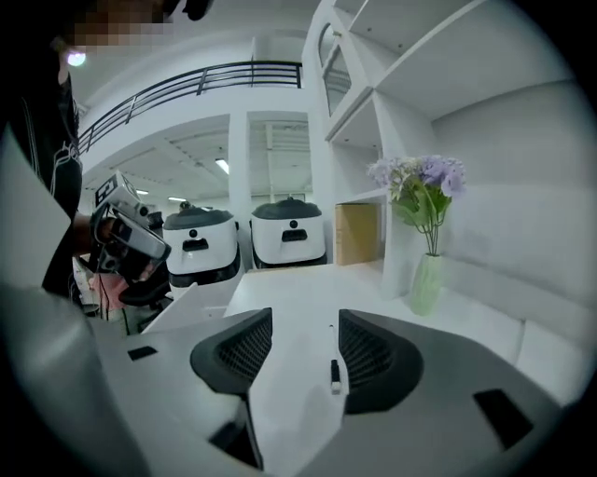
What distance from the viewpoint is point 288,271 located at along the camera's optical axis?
20.70 inches

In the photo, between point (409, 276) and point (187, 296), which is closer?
point (409, 276)

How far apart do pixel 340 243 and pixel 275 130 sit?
8.517ft

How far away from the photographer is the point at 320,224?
3.227ft

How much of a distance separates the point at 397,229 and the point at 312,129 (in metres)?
1.719

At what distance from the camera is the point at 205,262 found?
82.8 cm

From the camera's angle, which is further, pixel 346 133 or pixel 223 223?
pixel 223 223

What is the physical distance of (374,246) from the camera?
517 millimetres

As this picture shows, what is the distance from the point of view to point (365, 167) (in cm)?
51.1

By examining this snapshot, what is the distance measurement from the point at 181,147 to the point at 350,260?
3.540m

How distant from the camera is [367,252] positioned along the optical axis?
0.516 metres

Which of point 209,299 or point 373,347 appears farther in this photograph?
point 209,299

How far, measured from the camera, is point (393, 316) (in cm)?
23.9

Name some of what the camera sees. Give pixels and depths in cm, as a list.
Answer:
- stick (335, 370): 14.7 cm

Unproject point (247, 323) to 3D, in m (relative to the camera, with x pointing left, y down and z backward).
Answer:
(0.034, 0.054, -0.082)

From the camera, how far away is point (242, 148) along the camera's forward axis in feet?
4.788

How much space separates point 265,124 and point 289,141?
732 millimetres

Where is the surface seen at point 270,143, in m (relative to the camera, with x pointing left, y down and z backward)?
(0.560, -1.903, -2.348)
